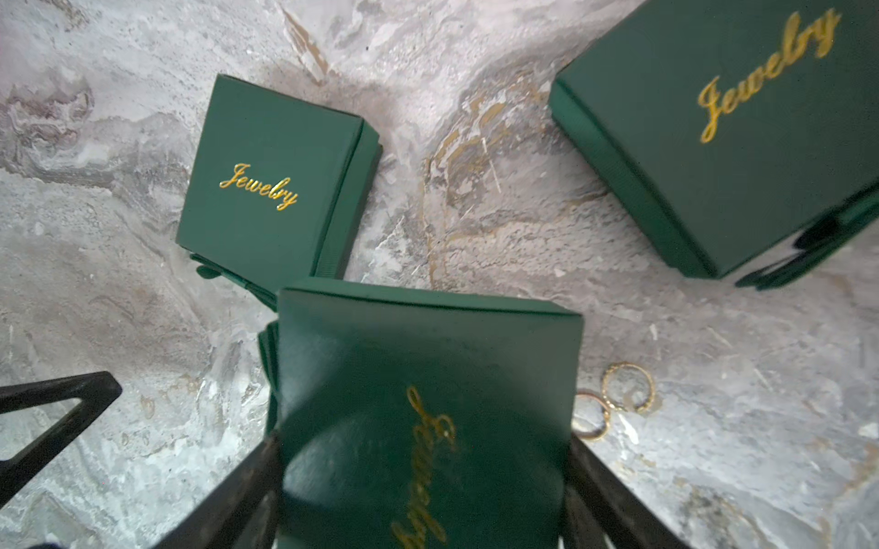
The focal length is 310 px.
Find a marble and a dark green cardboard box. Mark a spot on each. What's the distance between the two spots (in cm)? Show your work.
Marble: at (749, 458), depth ≈ 12.7 cm
Dark green cardboard box: at (288, 157), depth ≈ 14.3 cm
Offset across the image ≈ 23.2 cm
Depth offset = 14.3 - 12.7 = 1.6 cm
Straight-line distance = √(offset across the image² + depth offset²) = √(23.2² + 1.6²) = 23.3 cm
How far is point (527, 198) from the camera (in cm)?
14.9
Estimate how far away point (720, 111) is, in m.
0.100
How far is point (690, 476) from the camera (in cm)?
13.2
